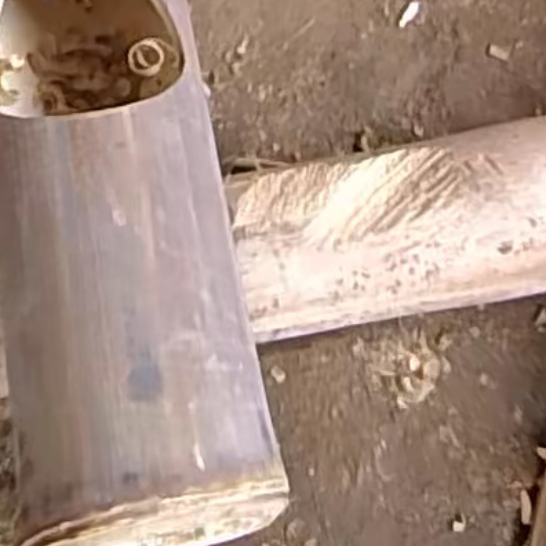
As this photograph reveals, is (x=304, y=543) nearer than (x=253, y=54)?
Yes

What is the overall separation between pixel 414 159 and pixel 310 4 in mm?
122

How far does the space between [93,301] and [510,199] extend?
168mm

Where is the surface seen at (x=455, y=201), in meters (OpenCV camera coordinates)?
(0.070, -0.027, 0.342)

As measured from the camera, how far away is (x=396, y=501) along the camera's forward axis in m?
0.36

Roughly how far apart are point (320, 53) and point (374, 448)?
0.19 meters

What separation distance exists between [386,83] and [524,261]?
12.3 cm

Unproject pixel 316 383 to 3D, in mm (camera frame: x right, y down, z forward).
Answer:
(18, 46, 374)

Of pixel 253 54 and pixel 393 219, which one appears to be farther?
pixel 253 54

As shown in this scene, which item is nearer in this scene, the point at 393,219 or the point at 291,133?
the point at 393,219

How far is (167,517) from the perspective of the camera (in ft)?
0.78

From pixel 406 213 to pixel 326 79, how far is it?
10.8 cm

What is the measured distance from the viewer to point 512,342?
390 millimetres

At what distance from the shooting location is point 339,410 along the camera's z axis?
371mm

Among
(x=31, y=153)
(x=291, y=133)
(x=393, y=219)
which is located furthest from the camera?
(x=291, y=133)

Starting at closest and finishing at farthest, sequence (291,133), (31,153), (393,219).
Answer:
(31,153) < (393,219) < (291,133)

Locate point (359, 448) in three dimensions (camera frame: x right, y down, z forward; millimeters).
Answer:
(35, 71, 367)

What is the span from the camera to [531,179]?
343mm

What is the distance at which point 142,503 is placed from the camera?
23.8 cm

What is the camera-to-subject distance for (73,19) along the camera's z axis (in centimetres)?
38.8

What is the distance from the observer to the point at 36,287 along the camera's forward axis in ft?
0.88

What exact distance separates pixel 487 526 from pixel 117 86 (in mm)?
235

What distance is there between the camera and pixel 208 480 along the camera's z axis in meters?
0.24
